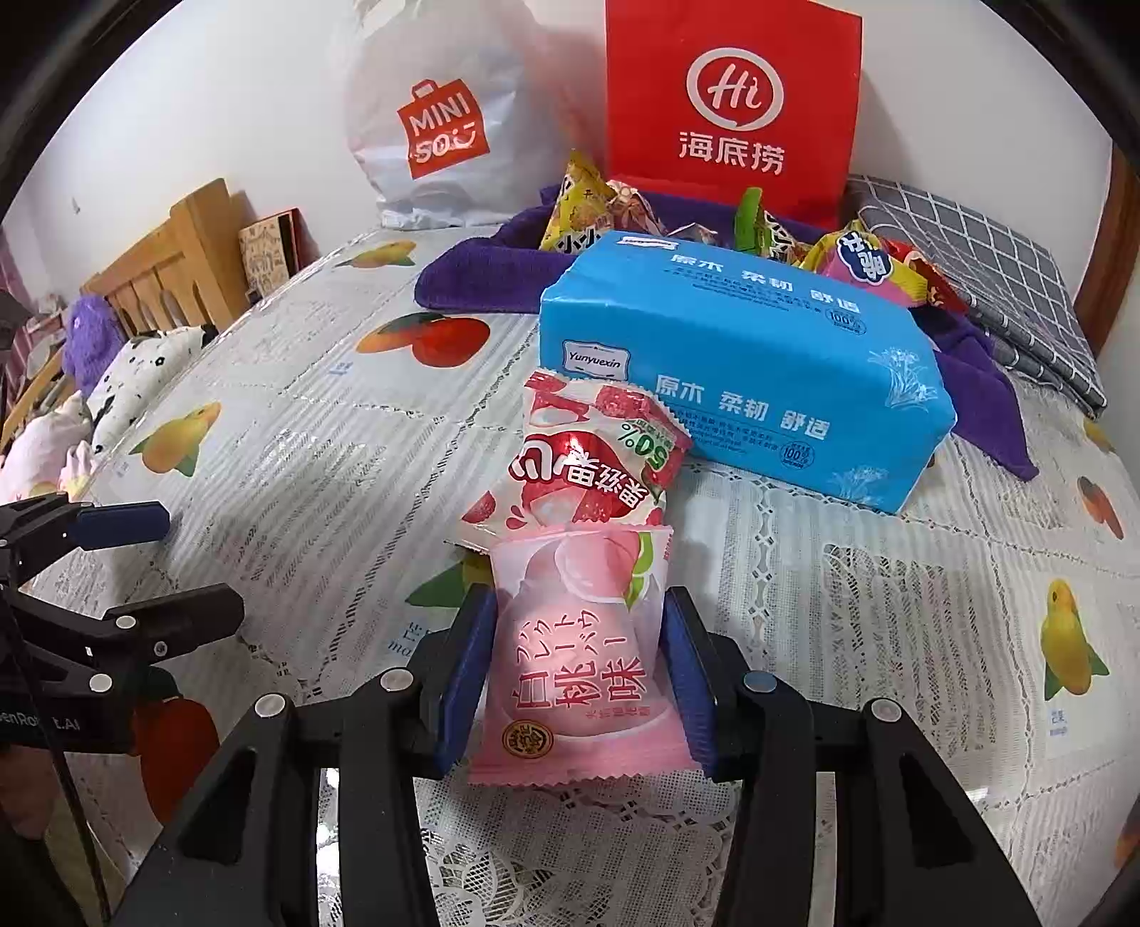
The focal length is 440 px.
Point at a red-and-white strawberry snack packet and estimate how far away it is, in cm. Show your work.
Location: (603, 448)
Endpoints: (518, 453), (663, 509)
Span in pixels = sqrt((663 - 518)^2 + (509 - 453)^2) = 155 px
True span ≈ 4.8 cm
Distance = focal length * true span / span in pixels = 440 * 4.8 / 155 = 13.6 cm
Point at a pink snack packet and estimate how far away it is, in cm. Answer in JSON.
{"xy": [579, 693], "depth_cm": 9.2}
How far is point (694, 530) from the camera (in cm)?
14.4
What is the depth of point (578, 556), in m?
0.112
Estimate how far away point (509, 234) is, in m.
0.249
